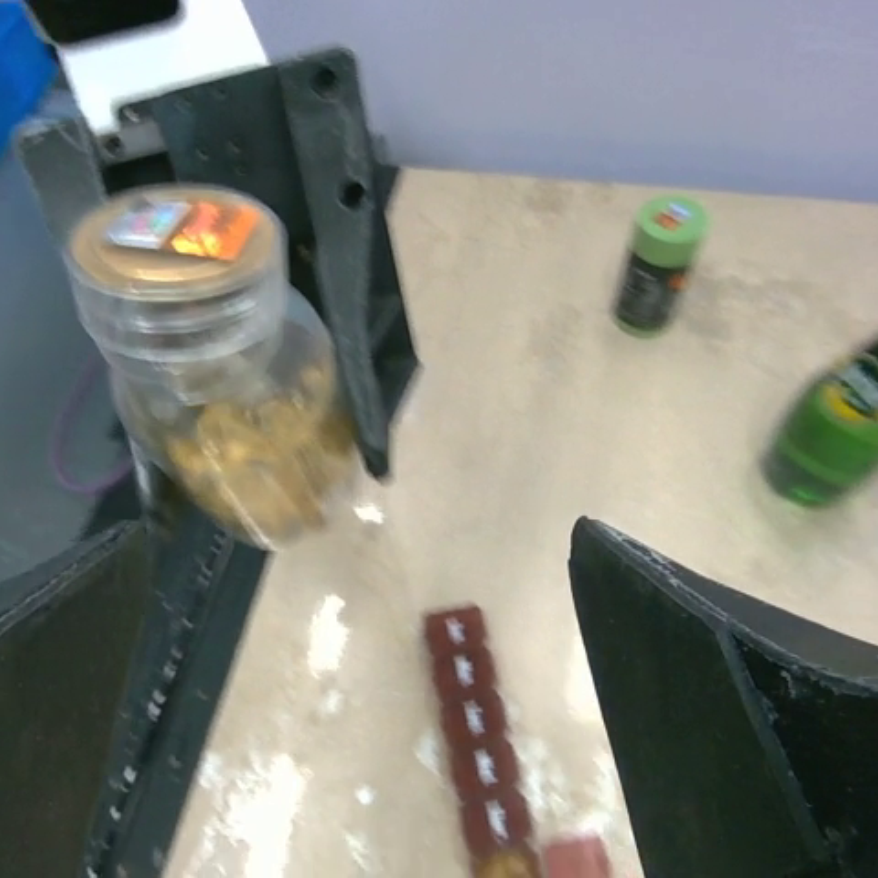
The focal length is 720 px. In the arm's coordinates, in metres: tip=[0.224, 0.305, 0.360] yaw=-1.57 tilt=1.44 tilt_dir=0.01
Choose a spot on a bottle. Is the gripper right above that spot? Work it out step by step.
Bottle: at (856, 412)
Spot straight below the gripper: (420, 781)
Error right in the picture ≈ 0.268 m
Error up in the picture ≈ 0.178 m
Picture right, in the arm's axes = (cos(yaw), sin(yaw)) = (cos(-1.57), sin(-1.57)) = (0.001, -1.000)
Picture up, in the arm's axes = (-sin(yaw), cos(yaw)) = (1.000, 0.001)
Move = error right * picture right + error up * picture up = 0.268 * (0.001, -1.000) + 0.178 * (1.000, 0.001) = (0.178, -0.268) m
Target = tip + move = (0.224, 0.305) + (0.178, -0.268) = (0.402, 0.037) m
Distance to move = sqrt(0.178^2 + (-0.268)^2) = 0.322 m
Lined up (within 0.02 m)? 0.322 >= 0.02, so no
